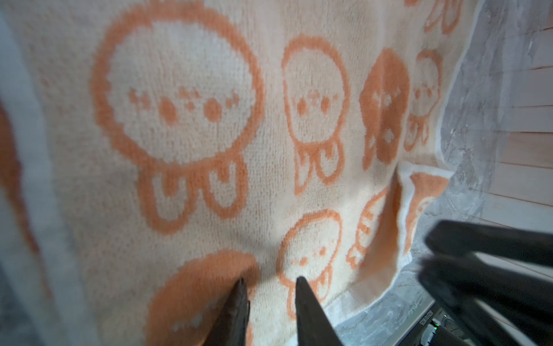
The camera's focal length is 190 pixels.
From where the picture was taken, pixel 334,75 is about 3.7 in away.
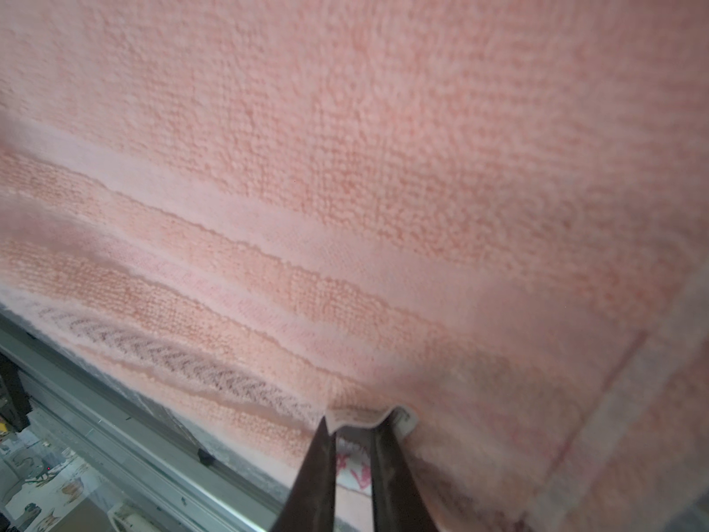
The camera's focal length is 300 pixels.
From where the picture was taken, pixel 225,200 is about 2.9 in away.
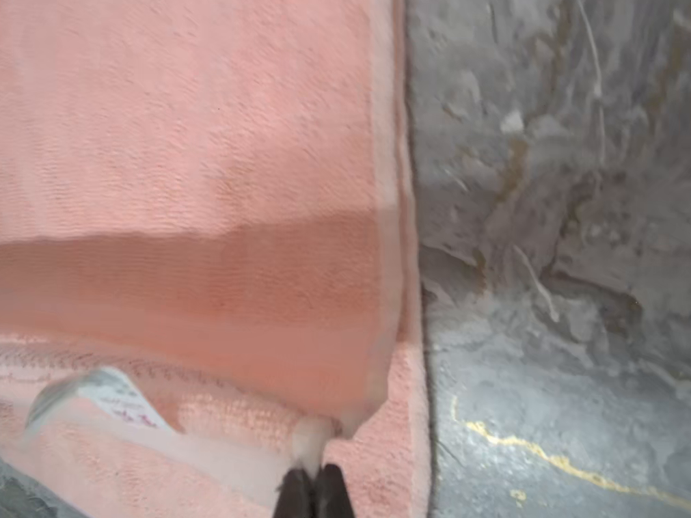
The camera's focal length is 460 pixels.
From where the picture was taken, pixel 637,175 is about 4.9 in away.
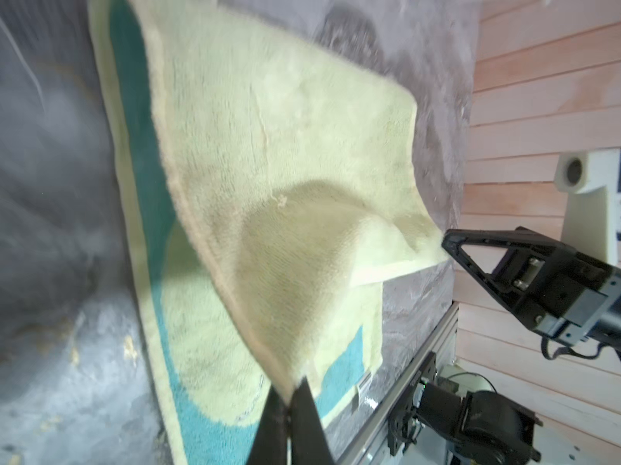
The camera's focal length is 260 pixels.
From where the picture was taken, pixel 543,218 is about 22.9 in away.
